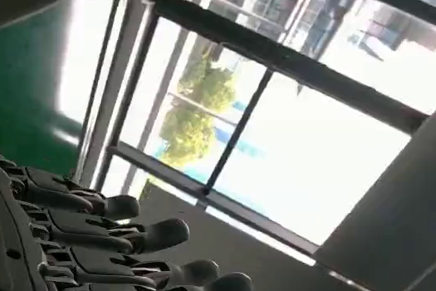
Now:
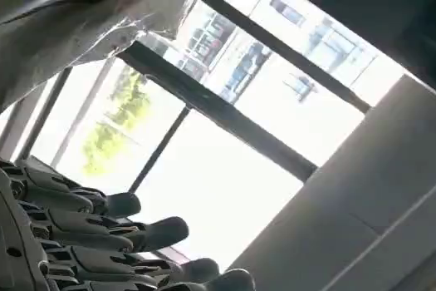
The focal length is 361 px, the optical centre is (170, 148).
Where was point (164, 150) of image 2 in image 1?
[247, 122]
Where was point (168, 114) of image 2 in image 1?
[247, 83]
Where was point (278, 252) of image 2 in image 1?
[389, 214]
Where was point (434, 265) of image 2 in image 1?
out of view
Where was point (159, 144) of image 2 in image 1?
[241, 116]
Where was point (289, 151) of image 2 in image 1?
[389, 103]
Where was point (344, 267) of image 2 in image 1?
out of view
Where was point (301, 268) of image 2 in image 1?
[419, 231]
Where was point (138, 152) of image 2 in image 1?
[221, 127]
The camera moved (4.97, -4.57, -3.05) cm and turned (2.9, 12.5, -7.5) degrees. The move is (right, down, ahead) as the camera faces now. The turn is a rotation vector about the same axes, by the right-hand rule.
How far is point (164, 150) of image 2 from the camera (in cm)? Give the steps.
Same point in image 1: (247, 122)
Lens distortion: small
Without the rotation = (247, 122) rotated by (-2.9, -12.5, 7.5) degrees = (169, 146)
Disparity in x = 169 - 164 = 5 px, too small to triangulate
Estimated depth: about 317.2 cm
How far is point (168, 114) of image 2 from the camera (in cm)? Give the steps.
Same point in image 1: (247, 83)
Lens distortion: small
Without the rotation = (247, 83) rotated by (-2.9, -12.5, 7.5) degrees = (173, 108)
Disparity in y = 108 - 114 = -6 px, too small to triangulate
Estimated depth: about 307.1 cm
